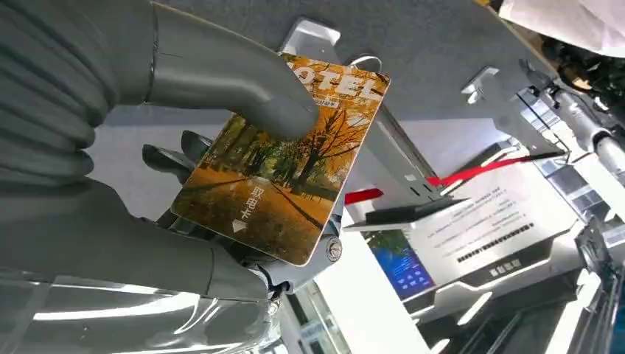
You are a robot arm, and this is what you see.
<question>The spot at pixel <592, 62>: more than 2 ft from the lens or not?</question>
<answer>yes</answer>
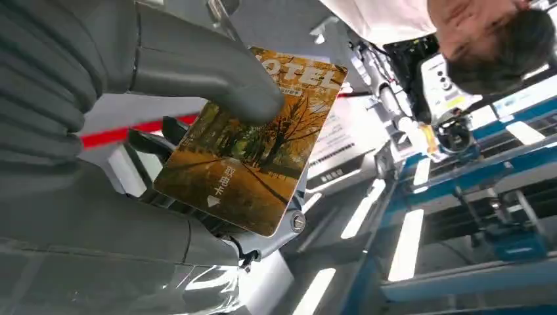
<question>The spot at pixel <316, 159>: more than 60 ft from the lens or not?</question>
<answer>no</answer>
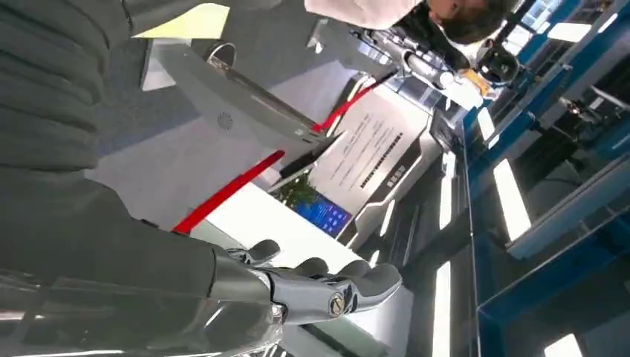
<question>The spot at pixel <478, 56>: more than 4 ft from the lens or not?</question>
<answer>yes</answer>
